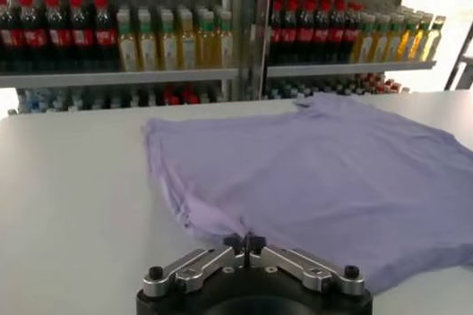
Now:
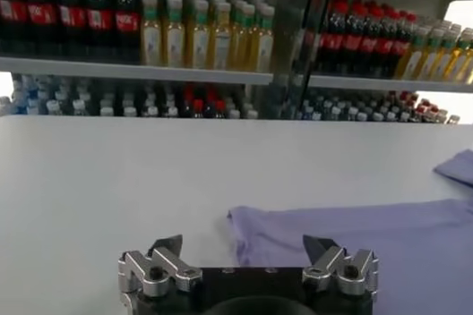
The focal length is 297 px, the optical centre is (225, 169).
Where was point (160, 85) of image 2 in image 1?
[144, 89]
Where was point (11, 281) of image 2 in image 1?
[17, 199]
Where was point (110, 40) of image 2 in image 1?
[94, 54]
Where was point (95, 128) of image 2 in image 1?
[74, 119]
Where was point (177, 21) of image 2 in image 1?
[148, 33]
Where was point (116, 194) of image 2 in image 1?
[83, 156]
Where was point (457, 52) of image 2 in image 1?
[406, 34]
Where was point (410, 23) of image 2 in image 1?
[357, 12]
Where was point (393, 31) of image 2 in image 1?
[342, 21]
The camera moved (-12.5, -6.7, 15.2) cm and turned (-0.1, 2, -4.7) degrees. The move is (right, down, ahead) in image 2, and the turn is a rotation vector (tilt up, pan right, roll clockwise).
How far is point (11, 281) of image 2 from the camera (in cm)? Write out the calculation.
Same point in image 1: (17, 199)
Lens distortion: small
Without the rotation = (17, 199) rotated by (0.1, -2, 4.7) degrees = (-1, 181)
Disparity in y = 181 - 281 = -100 px
Pixels from centre = 181 - 169 = 12 px
Depth = (focal length * move down - pixels from centre * move ahead) / disparity = (297 * (-6.7) - 12 * 15.2) / (-100) = (-1989.9 - 182.4) / (-100) = -2172.3 / (-100) = 21.7 cm
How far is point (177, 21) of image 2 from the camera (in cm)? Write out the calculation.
Same point in image 1: (148, 33)
Lens distortion: small
Without the rotation = (148, 33) rotated by (0.1, -2, 4.7) degrees = (148, 25)
Disparity in x = 148 - 177 = -29 px
Pixels from centre = 148 - 225 = -77 px
Depth = (focal length * move right - pixels from centre * move ahead) / disparity = (297 * (-12.5) - (-77) * 15.2) / (-29) = (-3712.5 - (-1170.4)) / (-29) = -2542.1 / (-29) = 87.7 cm
